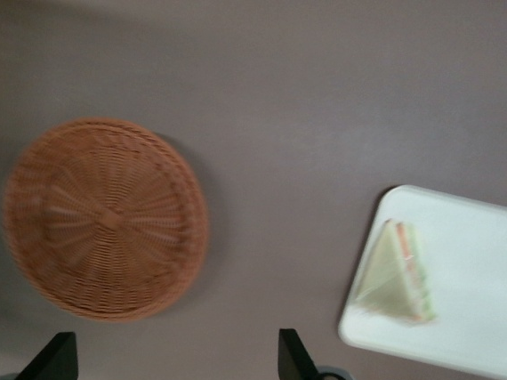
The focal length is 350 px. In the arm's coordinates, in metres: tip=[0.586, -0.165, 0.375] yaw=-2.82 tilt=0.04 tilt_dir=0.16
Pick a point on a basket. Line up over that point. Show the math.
Basket: at (107, 224)
Going straight down, the gripper lands at: (225, 213)
Error right in the picture ≈ -0.181 m
Error up in the picture ≈ -0.015 m
Picture right, in the arm's axes = (cos(yaw), sin(yaw)) = (cos(-2.82), sin(-2.82)) = (-0.949, -0.316)
Picture up, in the arm's axes = (-sin(yaw), cos(yaw)) = (0.316, -0.949)
Move = error right · picture right + error up · picture up = -0.181 · (-0.949, -0.316) + (-0.015) · (0.316, -0.949) = (0.167, 0.071) m
Target = tip + move = (0.586, -0.165) + (0.167, 0.071) = (0.753, -0.094) m
Distance to move = √(0.167² + 0.071²) = 0.181 m
Already lined up (within 0.02 m)? 0.181 ≥ 0.02, so no
